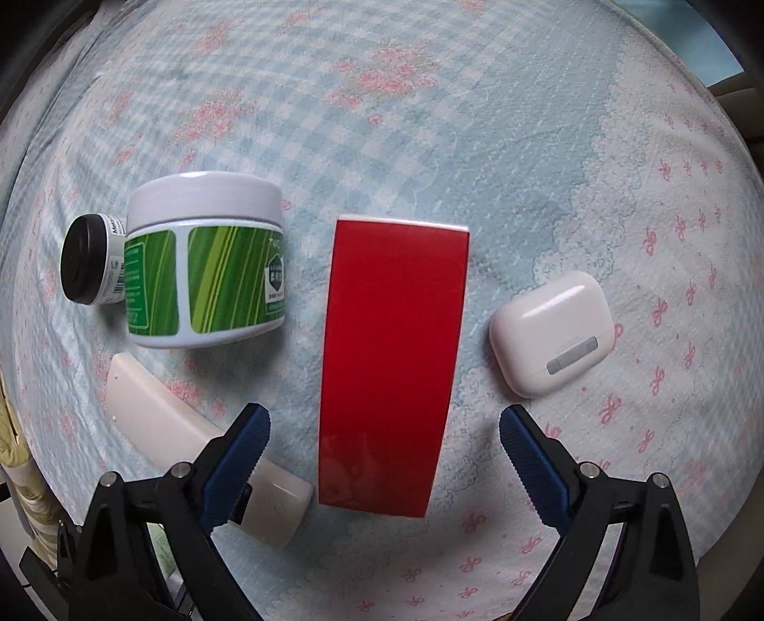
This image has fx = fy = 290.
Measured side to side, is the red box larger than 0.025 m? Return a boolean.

true

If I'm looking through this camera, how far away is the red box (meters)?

0.088

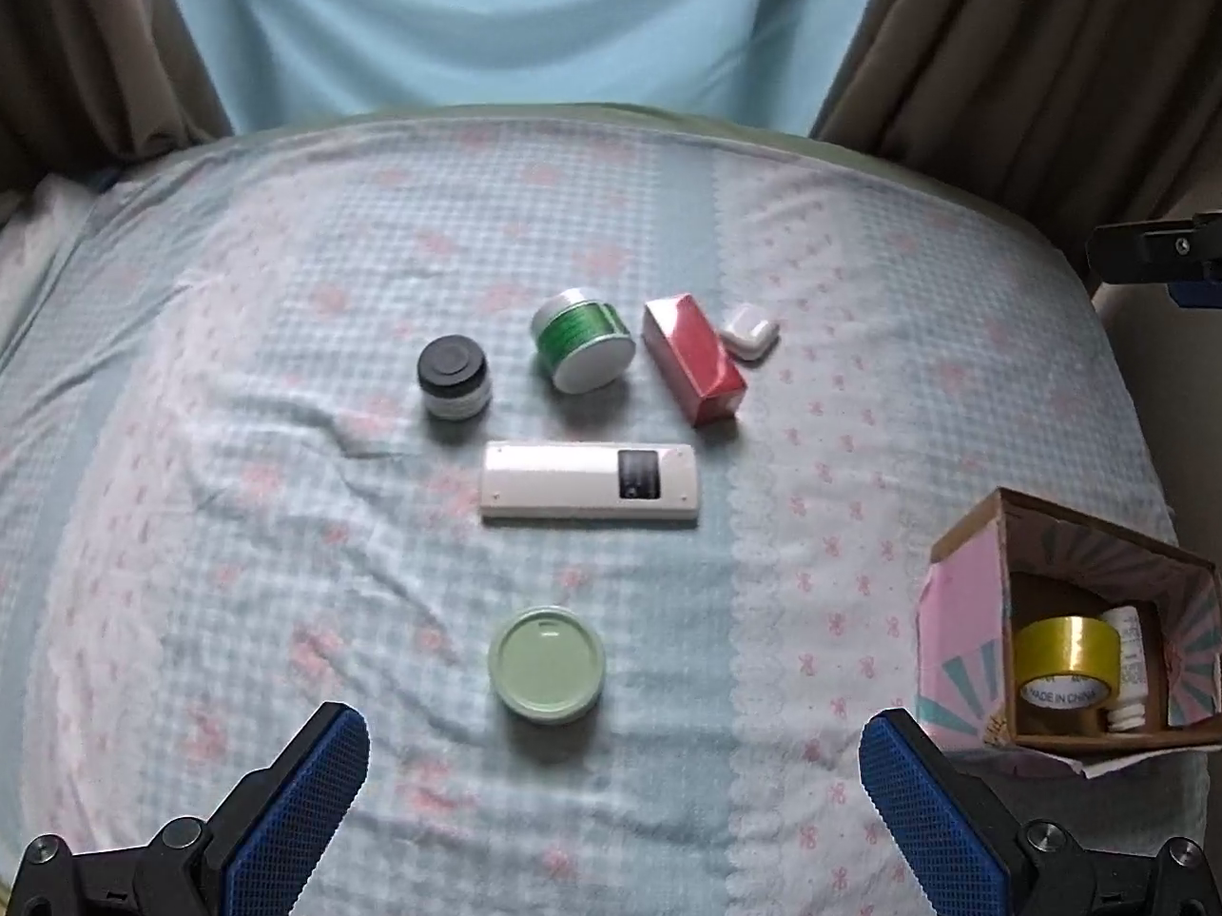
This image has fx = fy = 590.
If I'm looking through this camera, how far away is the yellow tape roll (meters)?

0.310

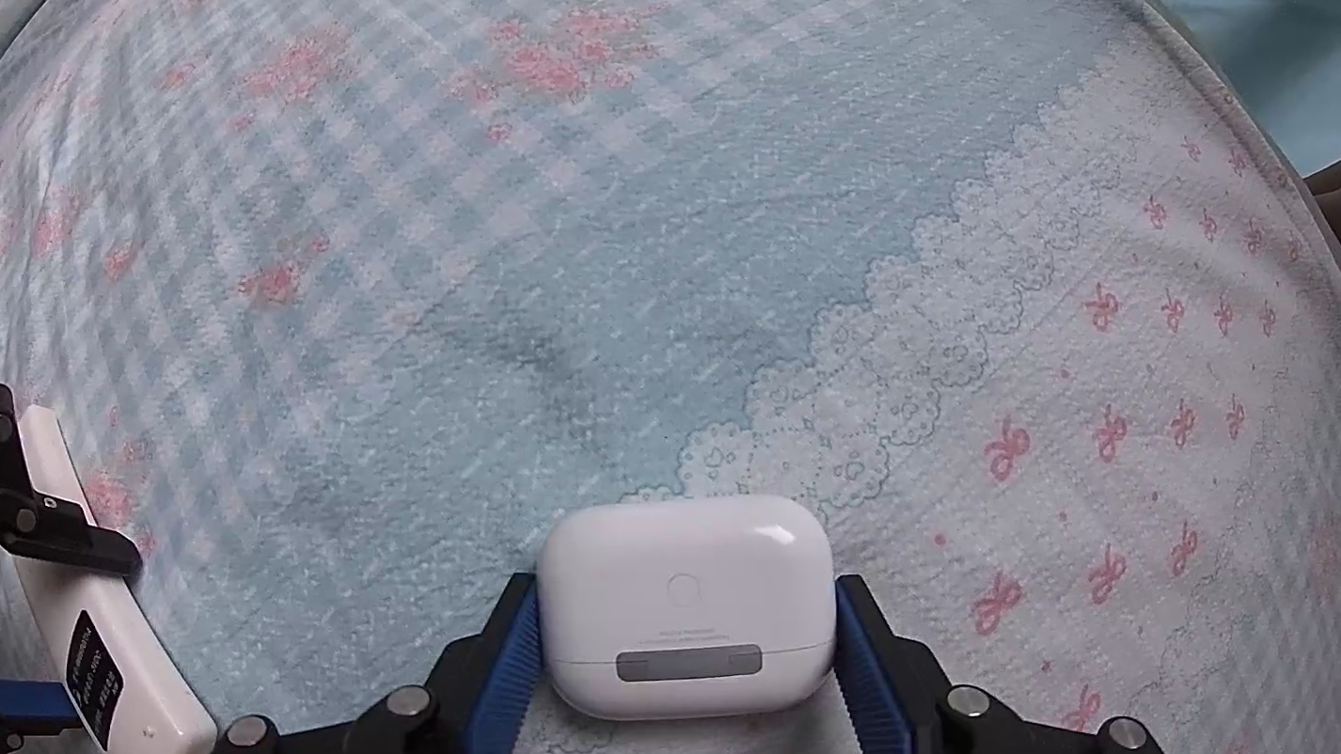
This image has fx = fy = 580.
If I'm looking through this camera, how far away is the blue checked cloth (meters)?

0.137

